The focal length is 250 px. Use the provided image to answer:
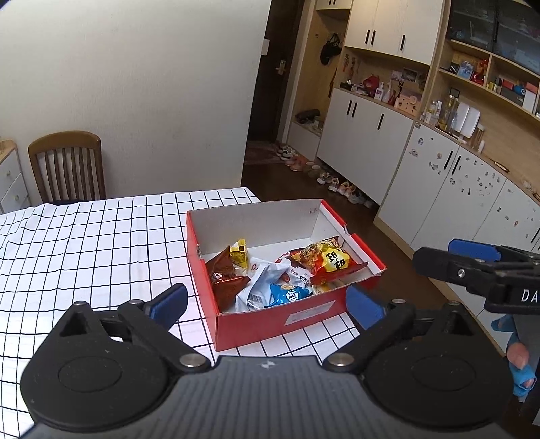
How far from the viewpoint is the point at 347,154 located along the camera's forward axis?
2.22m

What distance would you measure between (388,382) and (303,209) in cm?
47.3

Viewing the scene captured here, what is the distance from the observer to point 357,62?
6.816ft

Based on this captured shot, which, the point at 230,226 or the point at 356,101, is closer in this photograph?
the point at 230,226

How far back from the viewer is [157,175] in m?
1.24

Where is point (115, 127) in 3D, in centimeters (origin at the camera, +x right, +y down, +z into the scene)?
(-71.2, -46.1, 97.4)

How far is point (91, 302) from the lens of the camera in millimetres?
335

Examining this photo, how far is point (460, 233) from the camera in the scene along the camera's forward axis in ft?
4.43

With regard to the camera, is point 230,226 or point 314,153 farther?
point 314,153

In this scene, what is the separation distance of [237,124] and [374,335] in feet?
4.40

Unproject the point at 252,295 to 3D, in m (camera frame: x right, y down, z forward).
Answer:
(-0.022, 0.110, 0.383)

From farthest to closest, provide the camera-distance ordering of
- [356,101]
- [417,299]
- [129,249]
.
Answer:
[356,101] → [417,299] → [129,249]

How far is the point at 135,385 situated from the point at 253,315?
25.2cm

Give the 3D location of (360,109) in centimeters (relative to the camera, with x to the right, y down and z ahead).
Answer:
(82.9, -102.9, 197.0)

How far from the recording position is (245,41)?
0.99 meters

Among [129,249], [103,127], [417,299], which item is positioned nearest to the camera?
[129,249]

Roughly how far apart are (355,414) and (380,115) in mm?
2196

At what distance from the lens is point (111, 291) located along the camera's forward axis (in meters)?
0.36

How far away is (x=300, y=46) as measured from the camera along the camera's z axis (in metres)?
2.40

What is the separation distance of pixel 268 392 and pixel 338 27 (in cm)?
334.3

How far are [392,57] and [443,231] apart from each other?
148.8 cm

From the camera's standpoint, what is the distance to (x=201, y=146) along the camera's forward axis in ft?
4.12
